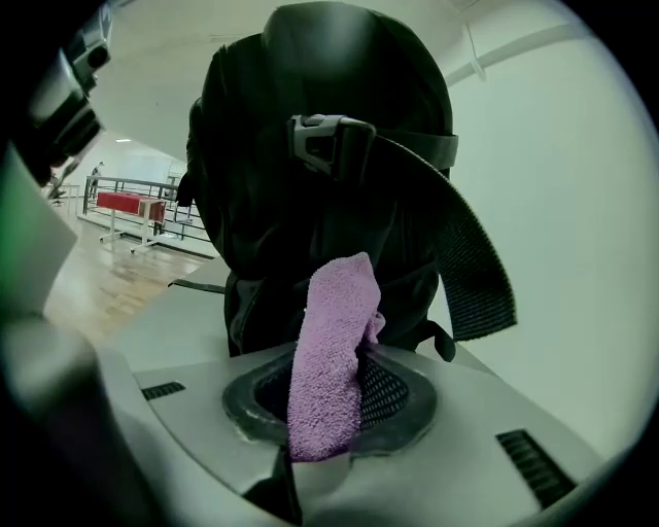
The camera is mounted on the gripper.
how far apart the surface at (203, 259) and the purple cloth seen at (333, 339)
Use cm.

270.1 cm

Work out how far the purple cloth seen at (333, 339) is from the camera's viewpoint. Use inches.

3.0 in

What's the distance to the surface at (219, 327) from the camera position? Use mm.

212 mm

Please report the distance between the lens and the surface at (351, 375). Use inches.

2.9 in

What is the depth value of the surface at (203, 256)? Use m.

2.029 m

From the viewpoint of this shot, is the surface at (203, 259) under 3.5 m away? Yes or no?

yes

